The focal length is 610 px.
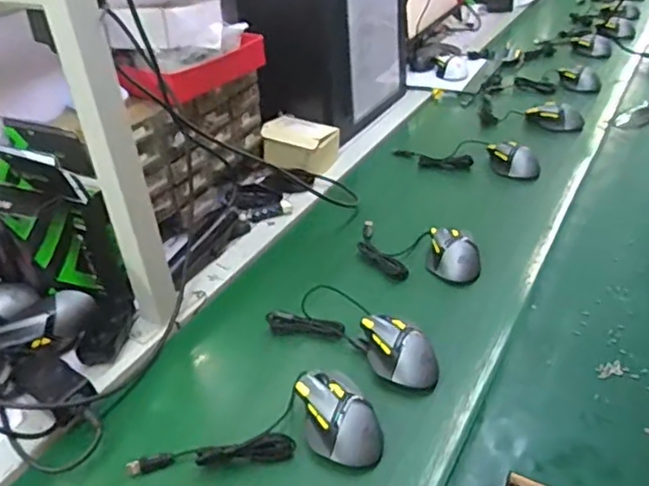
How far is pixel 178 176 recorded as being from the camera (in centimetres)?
97.8

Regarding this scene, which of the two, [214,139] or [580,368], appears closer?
[580,368]

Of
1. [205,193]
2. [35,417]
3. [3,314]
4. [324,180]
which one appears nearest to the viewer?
[35,417]

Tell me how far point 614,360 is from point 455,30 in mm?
1780

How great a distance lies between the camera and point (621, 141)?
1367mm

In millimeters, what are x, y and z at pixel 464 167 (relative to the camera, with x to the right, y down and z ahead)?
(289, -157, 1253)

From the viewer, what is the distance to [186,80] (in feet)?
3.183

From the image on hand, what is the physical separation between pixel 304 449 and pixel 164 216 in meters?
0.469

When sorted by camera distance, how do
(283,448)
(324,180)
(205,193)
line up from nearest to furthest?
(283,448) < (205,193) < (324,180)

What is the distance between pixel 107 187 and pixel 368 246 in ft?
1.303

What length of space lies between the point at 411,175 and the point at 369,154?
11.4 centimetres

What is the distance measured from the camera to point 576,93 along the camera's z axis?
1.685m

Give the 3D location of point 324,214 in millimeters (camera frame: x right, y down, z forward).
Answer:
(-1, -50, 1066)

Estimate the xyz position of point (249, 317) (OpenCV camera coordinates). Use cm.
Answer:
(-10.5, 10.4, 84.9)

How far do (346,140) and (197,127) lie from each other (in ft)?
1.397

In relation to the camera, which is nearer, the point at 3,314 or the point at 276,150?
the point at 3,314

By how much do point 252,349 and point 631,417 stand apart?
1.509 ft

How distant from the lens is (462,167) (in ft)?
4.113

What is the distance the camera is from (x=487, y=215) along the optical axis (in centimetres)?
111.9

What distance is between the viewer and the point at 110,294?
0.868m

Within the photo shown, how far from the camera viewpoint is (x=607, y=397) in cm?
68.9

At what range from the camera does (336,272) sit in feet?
3.021
